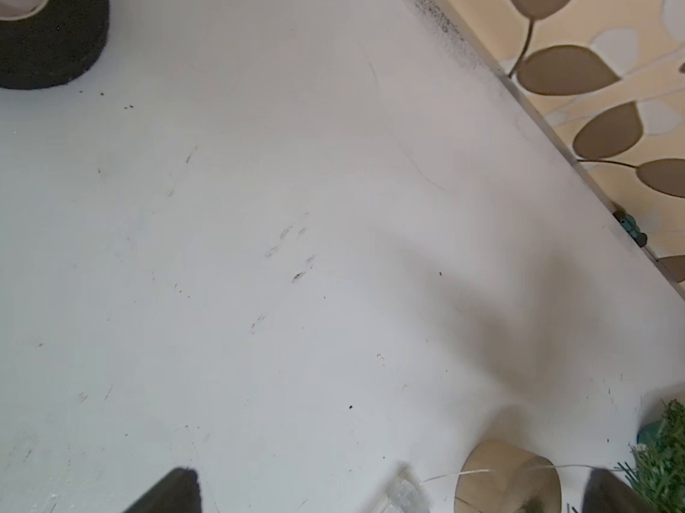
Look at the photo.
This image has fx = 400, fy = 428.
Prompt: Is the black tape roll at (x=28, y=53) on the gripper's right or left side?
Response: Left.

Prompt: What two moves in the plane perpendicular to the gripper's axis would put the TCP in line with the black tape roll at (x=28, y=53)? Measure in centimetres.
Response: 17.1 cm left and 8.6 cm up.

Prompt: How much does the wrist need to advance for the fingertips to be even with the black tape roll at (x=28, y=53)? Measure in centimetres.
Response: 14.8 cm.

